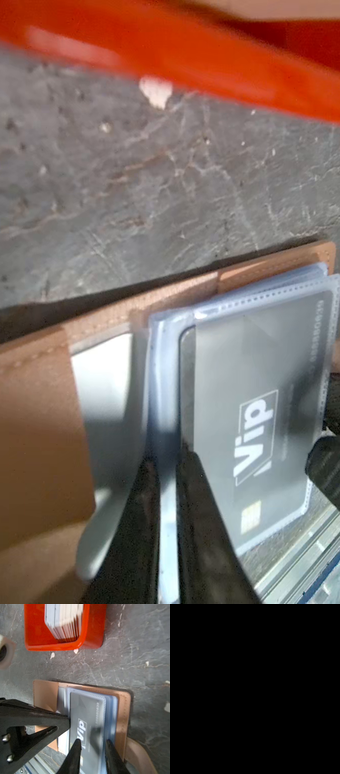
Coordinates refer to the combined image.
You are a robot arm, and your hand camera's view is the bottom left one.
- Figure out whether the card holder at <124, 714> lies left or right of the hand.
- Right.
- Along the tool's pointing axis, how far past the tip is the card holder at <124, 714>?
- ~1.0 cm.
